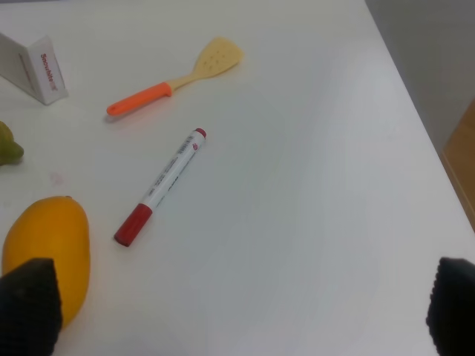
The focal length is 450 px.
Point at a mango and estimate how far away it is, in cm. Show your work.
Position in the image: (46, 248)
Opposite edges: (18, 219), (88, 281)
Apparent span = √((88 − 18)² + (281 − 219)²) = 94 px
Actual span ≈ 7.5 cm
Depth = focal length × actual span ÷ apparent span = 450 × 7.5 ÷ 94 = 35.9 cm
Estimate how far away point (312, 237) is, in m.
0.406
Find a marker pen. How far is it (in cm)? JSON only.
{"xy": [161, 185], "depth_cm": 41.8}
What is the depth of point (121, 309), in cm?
35.6
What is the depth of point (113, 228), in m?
0.402
